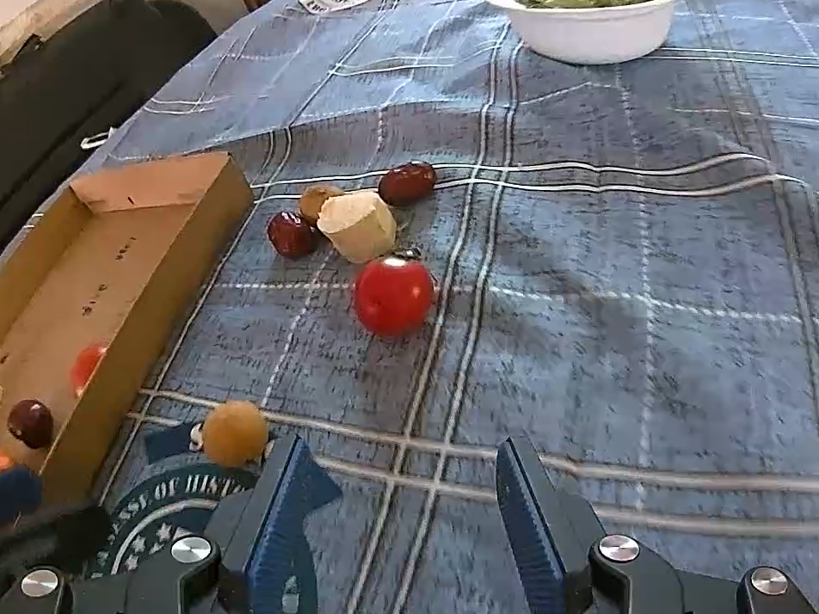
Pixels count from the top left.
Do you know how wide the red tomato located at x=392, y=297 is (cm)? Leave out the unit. 3.2
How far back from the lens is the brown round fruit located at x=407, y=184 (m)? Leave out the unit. 0.267
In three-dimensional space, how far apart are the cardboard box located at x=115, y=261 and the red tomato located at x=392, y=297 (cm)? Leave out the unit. 23.8
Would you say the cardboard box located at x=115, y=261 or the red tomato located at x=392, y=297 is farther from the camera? cardboard box
